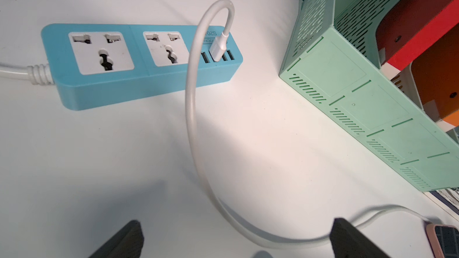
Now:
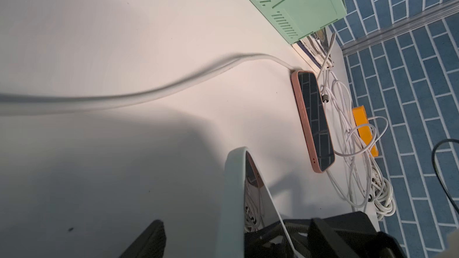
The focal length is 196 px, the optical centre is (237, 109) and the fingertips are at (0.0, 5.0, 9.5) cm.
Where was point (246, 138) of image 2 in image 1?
out of view
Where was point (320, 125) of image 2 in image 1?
out of view
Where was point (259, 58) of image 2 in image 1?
[391, 211]
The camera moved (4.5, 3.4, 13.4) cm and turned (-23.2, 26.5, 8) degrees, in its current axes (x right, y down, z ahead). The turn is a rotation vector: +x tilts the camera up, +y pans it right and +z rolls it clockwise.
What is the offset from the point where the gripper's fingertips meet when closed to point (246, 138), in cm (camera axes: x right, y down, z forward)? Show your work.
In image 1: out of view, so can't triangulate
Estimated depth ≈ 18.2 cm
Right of the camera ≈ 0.9 cm
Down from the camera ≈ 2.5 cm
Offset = (right, down, depth) - fingertips = (0.9, 2.5, 18.2) - (0.0, 5.0, 9.5) = (0.9, -2.5, 8.7) cm
Between the fingers? no
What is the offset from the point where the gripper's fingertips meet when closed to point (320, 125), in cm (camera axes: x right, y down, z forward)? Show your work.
In image 1: out of view, so can't triangulate
Estimated depth ≈ 30.6 cm
Right of the camera ≈ 12.9 cm
Down from the camera ≈ 2.2 cm
Offset = (right, down, depth) - fingertips = (12.9, 2.2, 30.6) - (0.0, 5.0, 9.5) = (12.9, -2.8, 21.1) cm
Between the fingers? no
